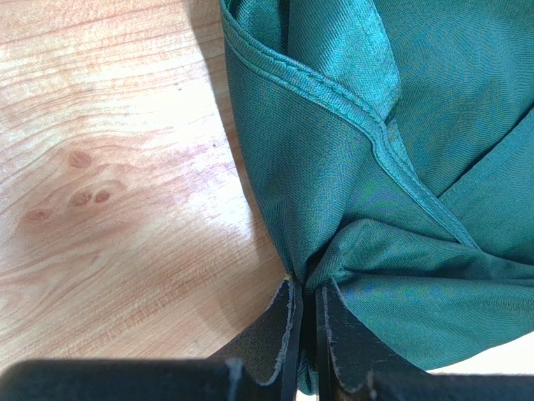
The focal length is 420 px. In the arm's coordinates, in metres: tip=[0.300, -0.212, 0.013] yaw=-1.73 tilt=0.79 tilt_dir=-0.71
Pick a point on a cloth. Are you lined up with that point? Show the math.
Cloth: pixel (437, 112)
Going straight down, the gripper lands at: (301, 280)
Error right in the image ≈ 0.060 m
Error up in the image ≈ 0.062 m
Image right, in the arm's axes = (cos(yaw), sin(yaw)) = (cos(-1.73), sin(-1.73)) = (-0.159, -0.987)
Image up, in the arm's axes = (-sin(yaw), cos(yaw)) = (0.987, -0.159)
Move = error right × image right + error up × image up = 0.060 × (-0.159, -0.987) + 0.062 × (0.987, -0.159) = (0.052, -0.069) m
Target = tip + move = (0.300, -0.212) + (0.052, -0.069) = (0.352, -0.281) m
Distance to move = √(0.052² + (-0.069)²) = 0.086 m
Lined up (within 0.02 m)? 0.086 ≥ 0.02, so no
